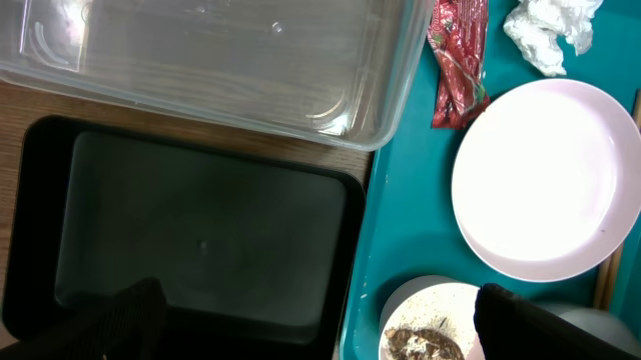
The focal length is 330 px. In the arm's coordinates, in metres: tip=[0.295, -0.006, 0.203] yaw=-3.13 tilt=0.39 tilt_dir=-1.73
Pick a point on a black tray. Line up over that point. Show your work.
Black tray: pixel (232, 224)
Where the gripper would land: (304, 199)
Error right in the picture ~ -0.066 m
Error up in the picture ~ -0.024 m
Picture right, in the arm's axes = (cos(yaw), sin(yaw)) = (cos(-3.13), sin(-3.13)) = (-1.000, -0.012)
Picture up, in the arm's axes = (-sin(yaw), cos(yaw)) = (0.012, -1.000)
Move = error right * picture right + error up * picture up = -0.066 * (-1.000, -0.012) + (-0.024) * (0.012, -1.000) = (0.066, 0.025) m
Goal = tip + move = (0.295, -0.006) + (0.066, 0.025) = (0.361, 0.019) m
Distance to move = sqrt(0.066**2 + 0.025**2) = 0.071 m
Lined up before moving (within 0.02 m)? 0.071 >= 0.02, so no
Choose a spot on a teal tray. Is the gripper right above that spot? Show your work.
Teal tray: pixel (413, 245)
Where the gripper would land: (304, 199)
Error right in the picture ~ 0.105 m
Error up in the picture ~ -0.045 m
Picture right, in the arm's axes = (cos(yaw), sin(yaw)) = (cos(-3.13), sin(-3.13)) = (-1.000, -0.012)
Picture up, in the arm's axes = (-sin(yaw), cos(yaw)) = (0.012, -1.000)
Move = error right * picture right + error up * picture up = 0.105 * (-1.000, -0.012) + (-0.045) * (0.012, -1.000) = (-0.106, 0.044) m
Goal = tip + move = (0.295, -0.006) + (-0.106, 0.044) = (0.189, 0.038) m
Distance to move = sqrt((-0.106)**2 + 0.044**2) = 0.115 m
Lined up (within 0.02 m)? 0.115 >= 0.02, so no
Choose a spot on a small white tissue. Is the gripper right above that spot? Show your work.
Small white tissue: pixel (542, 19)
Where the gripper would land: (304, 199)
Error right in the picture ~ 0.197 m
Error up in the picture ~ 0.156 m
Picture right, in the arm's axes = (cos(yaw), sin(yaw)) = (cos(-3.13), sin(-3.13)) = (-1.000, -0.012)
Picture up, in the arm's axes = (-sin(yaw), cos(yaw)) = (0.012, -1.000)
Move = error right * picture right + error up * picture up = 0.197 * (-1.000, -0.012) + 0.156 * (0.012, -1.000) = (-0.195, -0.158) m
Goal = tip + move = (0.295, -0.006) + (-0.195, -0.158) = (0.100, -0.164) m
Distance to move = sqrt((-0.195)**2 + (-0.158)**2) = 0.251 m
Lined up (within 0.02 m)? 0.251 >= 0.02, so no
